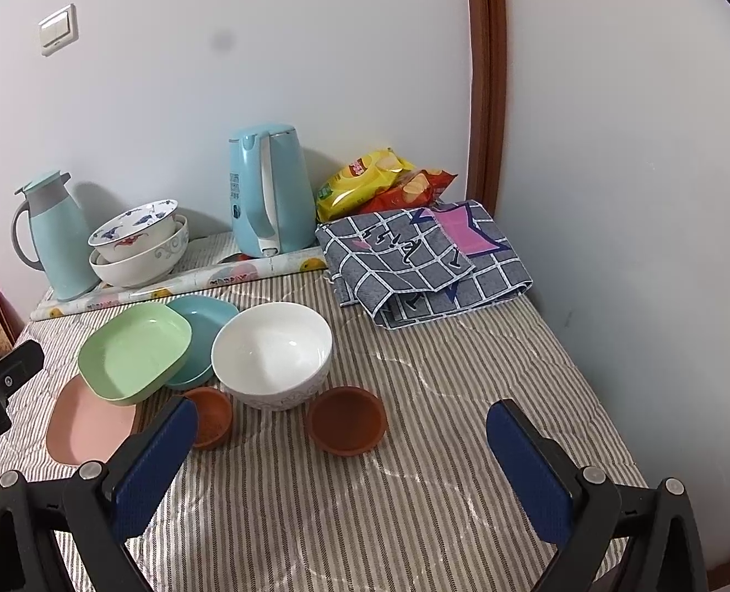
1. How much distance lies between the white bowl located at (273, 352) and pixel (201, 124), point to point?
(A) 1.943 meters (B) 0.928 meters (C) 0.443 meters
(C) 0.443 meters
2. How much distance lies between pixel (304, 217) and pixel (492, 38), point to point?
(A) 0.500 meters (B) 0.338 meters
(A) 0.500 meters
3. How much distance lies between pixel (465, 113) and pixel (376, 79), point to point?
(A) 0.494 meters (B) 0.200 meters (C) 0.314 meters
(B) 0.200 meters
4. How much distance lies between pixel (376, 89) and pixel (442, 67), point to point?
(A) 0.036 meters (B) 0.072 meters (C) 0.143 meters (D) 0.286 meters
(C) 0.143 meters
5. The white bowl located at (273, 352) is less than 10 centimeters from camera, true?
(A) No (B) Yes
(A) No
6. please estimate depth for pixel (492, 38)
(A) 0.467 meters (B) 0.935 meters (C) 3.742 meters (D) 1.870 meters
(A) 0.467 meters
